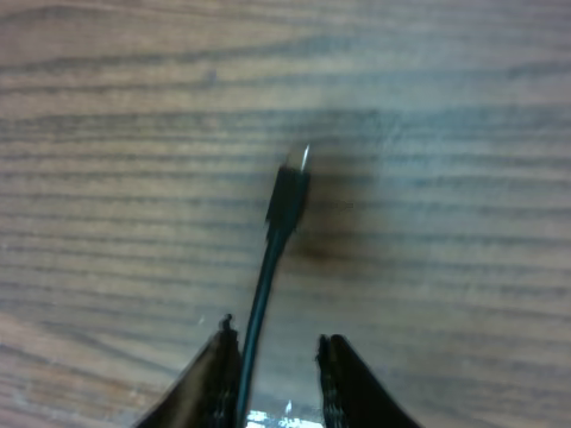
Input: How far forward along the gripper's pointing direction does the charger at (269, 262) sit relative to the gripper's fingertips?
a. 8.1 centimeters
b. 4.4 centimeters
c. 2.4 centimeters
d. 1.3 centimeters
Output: b. 4.4 centimeters
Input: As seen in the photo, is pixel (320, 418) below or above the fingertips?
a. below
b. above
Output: a. below
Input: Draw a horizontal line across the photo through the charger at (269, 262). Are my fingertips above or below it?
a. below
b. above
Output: a. below
